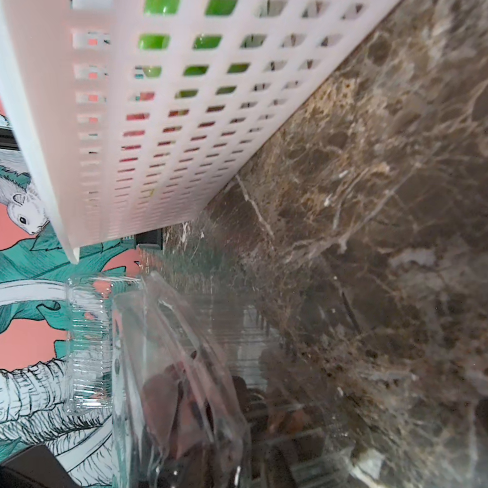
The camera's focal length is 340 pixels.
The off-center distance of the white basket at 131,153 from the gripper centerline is 4 cm left.
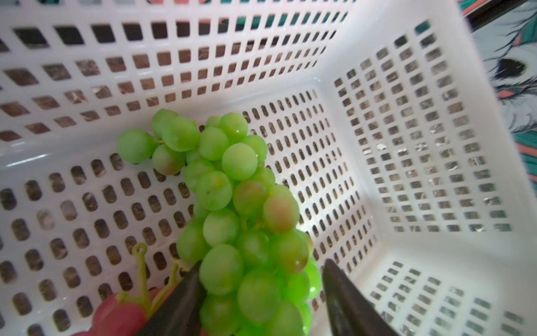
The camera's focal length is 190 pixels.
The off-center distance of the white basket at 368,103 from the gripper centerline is 10 cm right.
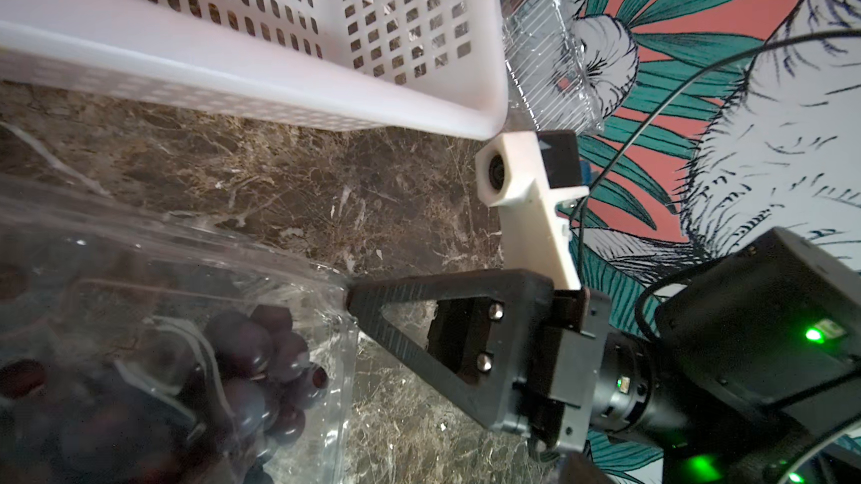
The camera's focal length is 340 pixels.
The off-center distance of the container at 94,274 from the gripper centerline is 12 cm left.
